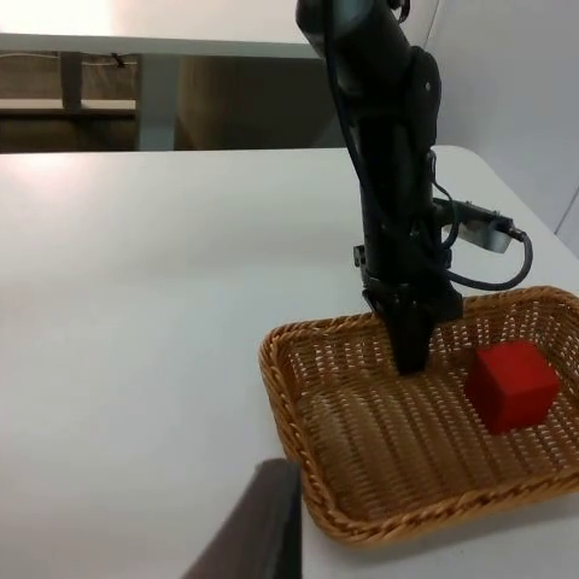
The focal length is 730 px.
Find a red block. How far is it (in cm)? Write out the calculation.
Location: (512, 386)
Opposite edges: (467, 397), (555, 375)
Apparent size = √((555 - 467)² + (397 - 375)²) = 91 px
Physical size ≈ 7.5 cm
Distance from the camera = focal length × physical size / apparent size = 730 × 7.5 / 91 = 60.2 cm
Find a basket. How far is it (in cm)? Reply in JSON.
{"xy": [399, 458], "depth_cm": 59.0}
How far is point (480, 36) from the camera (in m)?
1.005
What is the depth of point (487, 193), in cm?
97.0
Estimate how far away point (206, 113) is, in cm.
171.0
